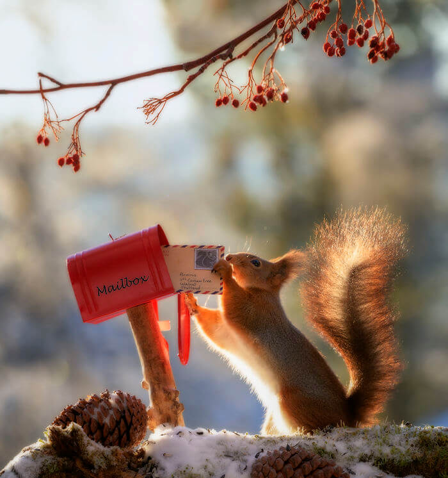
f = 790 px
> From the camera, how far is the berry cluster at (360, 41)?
About 59.1 centimeters
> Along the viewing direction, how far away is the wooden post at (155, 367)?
About 69.6 centimeters
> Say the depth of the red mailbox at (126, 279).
About 68.3 centimeters
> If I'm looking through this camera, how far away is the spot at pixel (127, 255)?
About 68.2 centimeters
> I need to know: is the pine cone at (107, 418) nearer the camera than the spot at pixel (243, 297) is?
Yes
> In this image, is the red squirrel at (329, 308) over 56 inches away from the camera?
No
